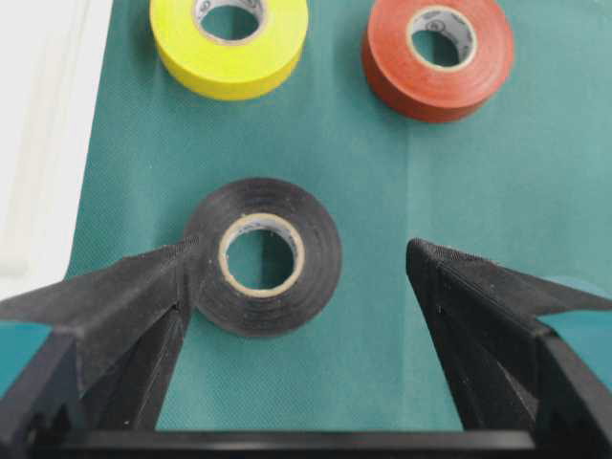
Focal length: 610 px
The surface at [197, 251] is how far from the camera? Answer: about 165 millimetres
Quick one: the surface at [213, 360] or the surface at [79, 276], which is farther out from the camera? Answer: the surface at [213, 360]
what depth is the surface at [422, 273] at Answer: about 155 millimetres
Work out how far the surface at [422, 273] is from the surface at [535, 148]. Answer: about 183 millimetres
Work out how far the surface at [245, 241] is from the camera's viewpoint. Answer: about 275 millimetres
